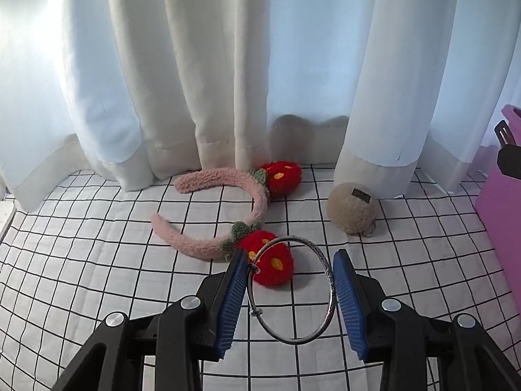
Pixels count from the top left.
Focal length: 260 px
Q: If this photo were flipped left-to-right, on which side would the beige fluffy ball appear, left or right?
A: left
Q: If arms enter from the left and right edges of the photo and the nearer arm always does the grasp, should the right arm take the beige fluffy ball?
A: yes
